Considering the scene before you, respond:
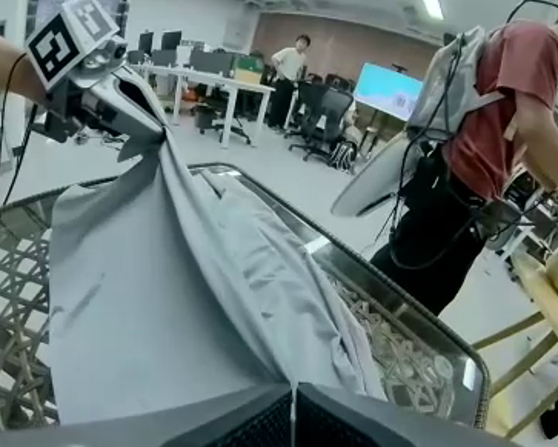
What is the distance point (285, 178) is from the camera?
2518mm

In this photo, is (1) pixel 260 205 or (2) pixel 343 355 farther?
(1) pixel 260 205

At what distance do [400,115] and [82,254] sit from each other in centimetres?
441.3

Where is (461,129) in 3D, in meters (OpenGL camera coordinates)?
(0.509, 0.293, -0.550)

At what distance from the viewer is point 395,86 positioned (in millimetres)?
3452

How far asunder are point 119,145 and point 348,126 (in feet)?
9.87

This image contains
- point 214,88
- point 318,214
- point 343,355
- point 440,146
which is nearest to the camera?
point 343,355

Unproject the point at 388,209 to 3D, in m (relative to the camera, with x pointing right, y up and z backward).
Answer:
(1.284, 0.196, -2.613)

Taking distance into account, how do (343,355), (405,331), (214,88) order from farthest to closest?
(214,88)
(405,331)
(343,355)

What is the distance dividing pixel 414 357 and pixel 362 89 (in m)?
4.63

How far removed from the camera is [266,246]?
0.939 ft

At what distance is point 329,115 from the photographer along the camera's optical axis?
318.6 cm

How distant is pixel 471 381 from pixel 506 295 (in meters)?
2.94

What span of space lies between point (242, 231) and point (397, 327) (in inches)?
9.21

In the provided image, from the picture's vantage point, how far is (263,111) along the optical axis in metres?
2.92

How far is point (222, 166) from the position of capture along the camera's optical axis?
47.8cm

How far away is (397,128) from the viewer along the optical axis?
3733 mm

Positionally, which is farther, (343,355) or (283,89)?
(283,89)

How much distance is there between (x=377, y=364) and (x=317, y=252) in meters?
0.17

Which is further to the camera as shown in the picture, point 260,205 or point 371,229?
point 371,229

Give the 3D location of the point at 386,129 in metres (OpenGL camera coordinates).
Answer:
(1.872, 1.736, -3.892)

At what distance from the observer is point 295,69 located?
3623 mm

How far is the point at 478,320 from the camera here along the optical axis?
1408 mm
